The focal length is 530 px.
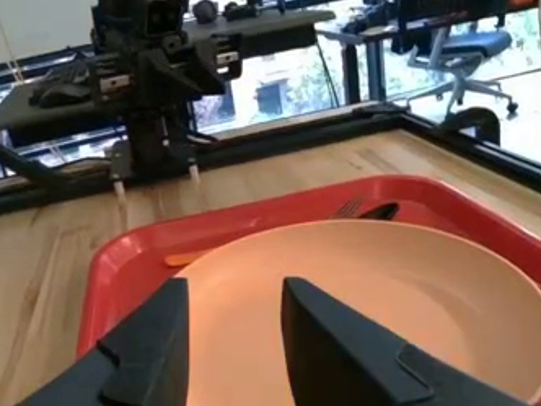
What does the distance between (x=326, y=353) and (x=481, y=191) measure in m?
0.535

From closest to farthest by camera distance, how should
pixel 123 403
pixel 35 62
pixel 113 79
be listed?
pixel 123 403, pixel 113 79, pixel 35 62

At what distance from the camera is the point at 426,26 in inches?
94.44

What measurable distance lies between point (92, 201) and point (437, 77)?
3245mm

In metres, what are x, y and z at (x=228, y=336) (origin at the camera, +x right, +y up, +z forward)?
(-0.031, -0.096, 0.382)

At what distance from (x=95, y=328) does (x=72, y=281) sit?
0.412 ft

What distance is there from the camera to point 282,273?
44.1 cm

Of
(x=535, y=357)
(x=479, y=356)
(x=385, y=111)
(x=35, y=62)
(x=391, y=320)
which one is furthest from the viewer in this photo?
(x=35, y=62)

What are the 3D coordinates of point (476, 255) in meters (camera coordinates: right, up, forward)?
(0.140, -0.036, 0.393)

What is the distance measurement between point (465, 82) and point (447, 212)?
3254 millimetres

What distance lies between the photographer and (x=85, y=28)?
9.061 ft

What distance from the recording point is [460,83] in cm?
352.3

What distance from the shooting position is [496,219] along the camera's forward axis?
0.468 m

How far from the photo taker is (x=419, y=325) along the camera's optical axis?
375 mm

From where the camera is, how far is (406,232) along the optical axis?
437 mm

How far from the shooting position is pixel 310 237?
0.456 m

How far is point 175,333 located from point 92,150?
86.6 cm

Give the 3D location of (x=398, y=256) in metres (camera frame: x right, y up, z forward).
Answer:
(0.098, -0.042, 0.437)

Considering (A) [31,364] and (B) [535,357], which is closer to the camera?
(B) [535,357]

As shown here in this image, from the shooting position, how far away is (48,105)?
1.028 metres

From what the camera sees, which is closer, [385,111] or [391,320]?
[391,320]

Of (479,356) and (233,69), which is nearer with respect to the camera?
(479,356)

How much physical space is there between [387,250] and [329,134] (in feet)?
1.253
